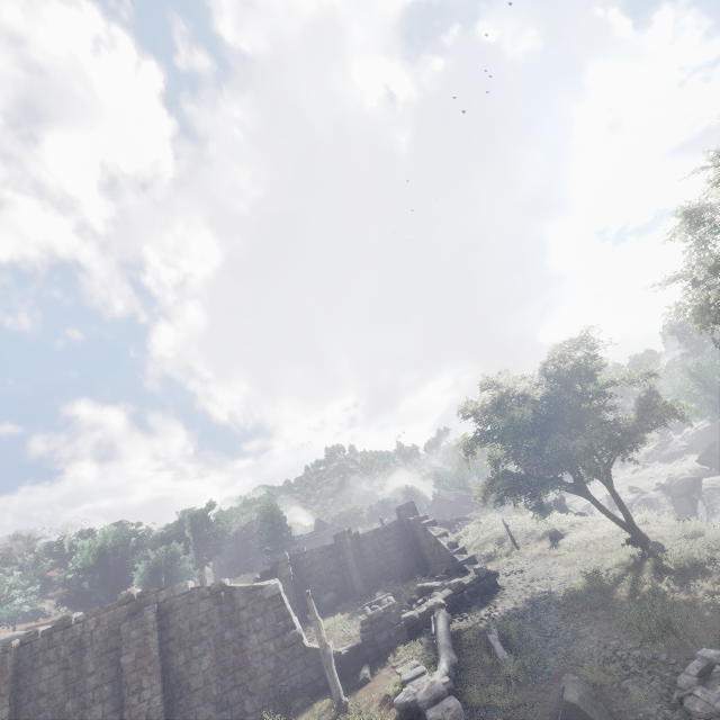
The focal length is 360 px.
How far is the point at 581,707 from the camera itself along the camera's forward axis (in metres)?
7.81

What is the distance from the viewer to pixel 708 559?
11680 mm

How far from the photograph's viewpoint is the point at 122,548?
159ft

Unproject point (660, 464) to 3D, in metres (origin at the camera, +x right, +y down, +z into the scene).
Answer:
(51.83, 17.92, 62.00)

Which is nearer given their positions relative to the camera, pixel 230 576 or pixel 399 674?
pixel 399 674

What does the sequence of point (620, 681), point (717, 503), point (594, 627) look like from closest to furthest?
1. point (620, 681)
2. point (594, 627)
3. point (717, 503)

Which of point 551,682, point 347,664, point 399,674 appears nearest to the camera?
point 551,682

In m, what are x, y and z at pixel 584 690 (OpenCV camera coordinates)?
(5.01, 7.37, 8.04)

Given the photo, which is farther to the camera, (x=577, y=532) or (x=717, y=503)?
(x=717, y=503)

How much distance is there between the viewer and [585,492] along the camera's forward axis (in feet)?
52.7

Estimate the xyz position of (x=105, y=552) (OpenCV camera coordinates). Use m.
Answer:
(-33.42, 25.31, 47.22)

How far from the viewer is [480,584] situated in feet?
53.2

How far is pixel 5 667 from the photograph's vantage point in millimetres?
13422

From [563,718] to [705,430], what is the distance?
234ft

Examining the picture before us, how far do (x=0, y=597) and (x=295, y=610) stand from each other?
191ft

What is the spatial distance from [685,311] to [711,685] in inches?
441

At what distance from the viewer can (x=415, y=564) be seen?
24.7 meters

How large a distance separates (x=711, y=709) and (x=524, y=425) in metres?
10.4

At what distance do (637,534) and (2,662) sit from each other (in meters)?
25.1

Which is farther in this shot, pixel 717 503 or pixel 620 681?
pixel 717 503

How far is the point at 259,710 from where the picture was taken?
13.6 metres

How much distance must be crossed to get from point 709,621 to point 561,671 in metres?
3.96

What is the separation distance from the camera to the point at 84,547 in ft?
147
